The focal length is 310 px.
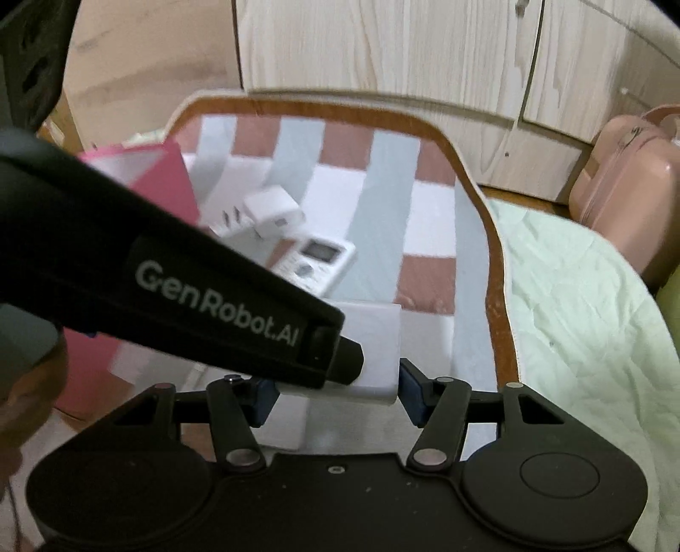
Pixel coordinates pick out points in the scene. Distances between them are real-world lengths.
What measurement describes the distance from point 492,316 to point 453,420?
216 mm

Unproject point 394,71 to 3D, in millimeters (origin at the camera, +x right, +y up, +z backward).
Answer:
(74, 282, -320)

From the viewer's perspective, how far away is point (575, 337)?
0.236m

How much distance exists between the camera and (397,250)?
0.324 metres

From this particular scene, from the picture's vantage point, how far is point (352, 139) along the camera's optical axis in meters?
0.397

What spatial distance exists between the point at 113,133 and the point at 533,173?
2.559ft

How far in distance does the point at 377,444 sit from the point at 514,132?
0.435 m

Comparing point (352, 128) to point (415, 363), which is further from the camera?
point (352, 128)

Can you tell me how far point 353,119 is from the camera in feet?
1.267

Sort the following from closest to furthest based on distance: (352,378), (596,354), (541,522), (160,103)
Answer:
(541,522) < (352,378) < (596,354) < (160,103)

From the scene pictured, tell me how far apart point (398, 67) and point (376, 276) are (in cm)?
27.0

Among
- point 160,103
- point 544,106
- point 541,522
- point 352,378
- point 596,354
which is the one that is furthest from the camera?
point 160,103

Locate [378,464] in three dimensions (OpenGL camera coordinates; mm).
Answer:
(9, -33, -56)

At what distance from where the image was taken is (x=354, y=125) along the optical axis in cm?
39.1

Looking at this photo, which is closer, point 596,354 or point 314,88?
point 596,354

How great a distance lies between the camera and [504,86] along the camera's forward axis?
297 millimetres

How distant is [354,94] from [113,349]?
413 mm

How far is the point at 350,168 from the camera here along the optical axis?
404 millimetres

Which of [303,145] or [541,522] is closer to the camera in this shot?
[541,522]

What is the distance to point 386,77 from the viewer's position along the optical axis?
1.077 ft

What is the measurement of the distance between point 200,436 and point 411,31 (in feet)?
1.516

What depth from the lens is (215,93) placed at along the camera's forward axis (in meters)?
0.387

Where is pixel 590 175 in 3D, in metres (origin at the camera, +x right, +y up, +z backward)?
(0.350, 0.165, -0.303)
